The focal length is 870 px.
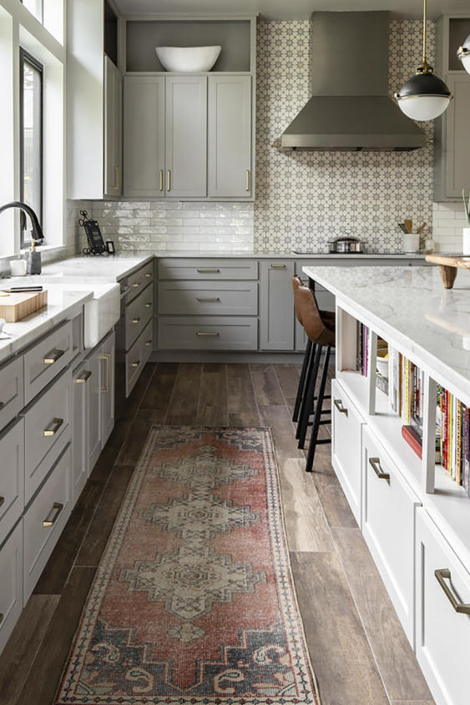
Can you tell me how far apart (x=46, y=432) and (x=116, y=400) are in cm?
216

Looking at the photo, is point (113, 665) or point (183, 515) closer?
point (113, 665)

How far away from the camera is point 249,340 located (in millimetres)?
7132

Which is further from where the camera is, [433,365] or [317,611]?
[317,611]

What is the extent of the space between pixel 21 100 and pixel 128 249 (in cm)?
254

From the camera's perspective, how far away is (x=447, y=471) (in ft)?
7.37

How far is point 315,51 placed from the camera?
23.5 feet

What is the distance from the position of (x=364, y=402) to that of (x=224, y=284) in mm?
4036

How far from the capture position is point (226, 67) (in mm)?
7362

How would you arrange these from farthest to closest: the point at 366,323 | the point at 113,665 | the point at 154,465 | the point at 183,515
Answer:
the point at 154,465 → the point at 183,515 → the point at 366,323 → the point at 113,665

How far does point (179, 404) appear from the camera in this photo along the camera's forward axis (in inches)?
222

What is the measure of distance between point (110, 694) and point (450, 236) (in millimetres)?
6174

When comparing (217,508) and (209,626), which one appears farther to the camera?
(217,508)

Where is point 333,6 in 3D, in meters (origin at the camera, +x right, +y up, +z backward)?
(0.77, 2.73, -7.01)

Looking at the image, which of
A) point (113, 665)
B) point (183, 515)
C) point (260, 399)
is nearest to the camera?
point (113, 665)

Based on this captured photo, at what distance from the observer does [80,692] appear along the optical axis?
208 centimetres

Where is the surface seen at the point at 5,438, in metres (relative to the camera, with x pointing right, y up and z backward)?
(-0.58, -0.22, -2.16)

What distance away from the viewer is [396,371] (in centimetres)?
288

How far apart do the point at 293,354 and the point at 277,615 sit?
4791mm

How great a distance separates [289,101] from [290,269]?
1.52 meters

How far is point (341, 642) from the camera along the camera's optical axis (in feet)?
7.90

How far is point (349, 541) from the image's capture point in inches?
126

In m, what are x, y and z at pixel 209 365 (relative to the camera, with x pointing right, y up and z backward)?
(-0.21, -0.11, -7.20)
